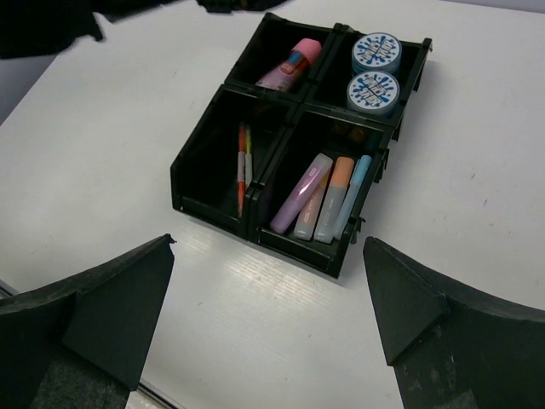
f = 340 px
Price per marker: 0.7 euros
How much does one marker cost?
One marker costs 0.7 euros.
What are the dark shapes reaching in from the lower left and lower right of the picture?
Your gripper's fingers
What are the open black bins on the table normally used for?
They are normally used for holding and sorting small items.
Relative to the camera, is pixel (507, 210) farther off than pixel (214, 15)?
No
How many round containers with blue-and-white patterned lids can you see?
There are two round containers with blue-and-white patterned lids.
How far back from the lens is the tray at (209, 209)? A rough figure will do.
426 mm
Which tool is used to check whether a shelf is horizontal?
A spirit level
